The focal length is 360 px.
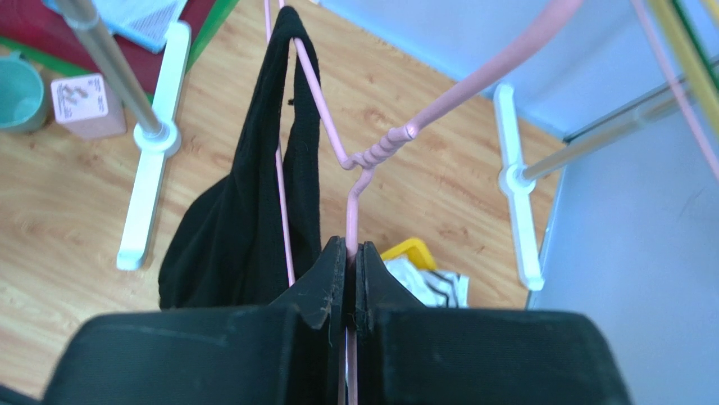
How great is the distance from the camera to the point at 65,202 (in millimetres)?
480

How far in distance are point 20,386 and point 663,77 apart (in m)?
0.961

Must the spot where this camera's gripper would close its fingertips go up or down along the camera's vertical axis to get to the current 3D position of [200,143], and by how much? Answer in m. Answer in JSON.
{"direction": "up", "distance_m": 0.104}

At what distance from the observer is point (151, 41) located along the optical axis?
0.547m

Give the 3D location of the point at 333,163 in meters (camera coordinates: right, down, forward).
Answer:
(-0.034, -0.059, 0.580)

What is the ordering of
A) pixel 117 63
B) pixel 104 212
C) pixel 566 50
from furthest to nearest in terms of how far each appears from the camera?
pixel 566 50 > pixel 104 212 > pixel 117 63

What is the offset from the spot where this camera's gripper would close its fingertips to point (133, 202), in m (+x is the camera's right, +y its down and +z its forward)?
(-0.295, -0.016, 0.331)

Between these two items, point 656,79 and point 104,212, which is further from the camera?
point 656,79

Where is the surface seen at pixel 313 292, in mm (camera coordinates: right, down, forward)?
(-10, 22, 86)

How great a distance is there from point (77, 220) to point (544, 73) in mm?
755

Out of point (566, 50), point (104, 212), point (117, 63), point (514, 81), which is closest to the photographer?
point (117, 63)

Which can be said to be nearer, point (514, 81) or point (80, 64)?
point (80, 64)

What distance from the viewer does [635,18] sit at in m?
0.487

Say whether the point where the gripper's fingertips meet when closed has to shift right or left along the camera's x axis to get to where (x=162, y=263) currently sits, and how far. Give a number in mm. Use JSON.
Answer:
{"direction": "left", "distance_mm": 255}

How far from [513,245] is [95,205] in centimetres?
64.2

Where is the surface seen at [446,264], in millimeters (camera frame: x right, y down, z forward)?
(147, 102, 582)

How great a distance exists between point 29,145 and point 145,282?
24.6 cm

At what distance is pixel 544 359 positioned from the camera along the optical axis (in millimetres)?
31

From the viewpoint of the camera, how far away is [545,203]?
2.155ft

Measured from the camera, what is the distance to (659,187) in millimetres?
507

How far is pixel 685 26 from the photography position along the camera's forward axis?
0.309 metres

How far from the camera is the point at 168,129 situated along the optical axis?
0.503m

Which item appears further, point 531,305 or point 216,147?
point 531,305

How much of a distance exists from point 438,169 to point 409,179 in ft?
0.198

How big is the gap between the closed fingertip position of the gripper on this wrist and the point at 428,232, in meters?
0.458

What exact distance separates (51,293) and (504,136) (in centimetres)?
72.3

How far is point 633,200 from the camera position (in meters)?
0.542
